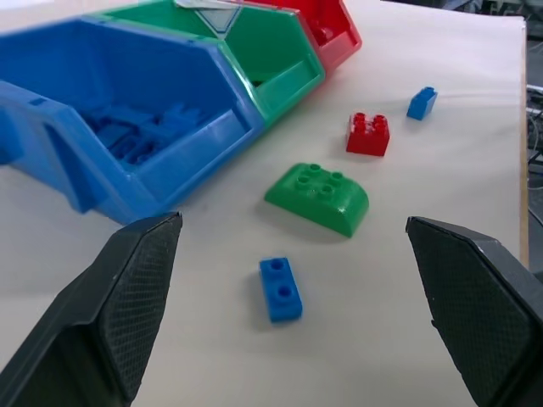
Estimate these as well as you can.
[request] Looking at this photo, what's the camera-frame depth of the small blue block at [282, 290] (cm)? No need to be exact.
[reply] 17
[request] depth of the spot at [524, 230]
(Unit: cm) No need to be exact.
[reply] 23
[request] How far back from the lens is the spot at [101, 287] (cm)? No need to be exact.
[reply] 6
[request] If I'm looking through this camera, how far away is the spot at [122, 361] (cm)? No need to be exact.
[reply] 6
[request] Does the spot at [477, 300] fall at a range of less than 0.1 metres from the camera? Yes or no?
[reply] yes
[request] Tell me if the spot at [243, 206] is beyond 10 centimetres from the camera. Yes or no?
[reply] yes
